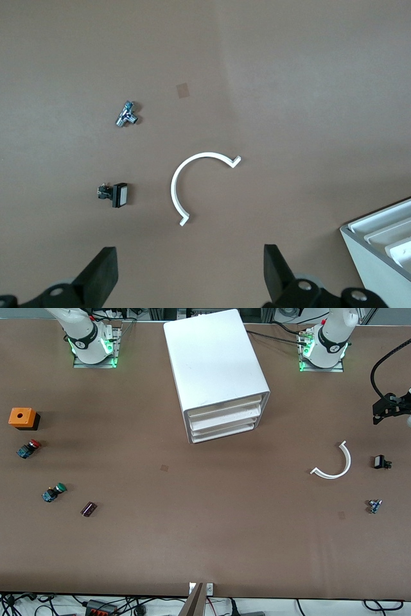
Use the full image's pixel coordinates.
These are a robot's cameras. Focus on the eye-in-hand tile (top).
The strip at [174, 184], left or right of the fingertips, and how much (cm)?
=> Looks like 6.3 cm to the left.
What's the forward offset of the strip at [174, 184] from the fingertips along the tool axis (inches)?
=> Looks like 15.0 in.
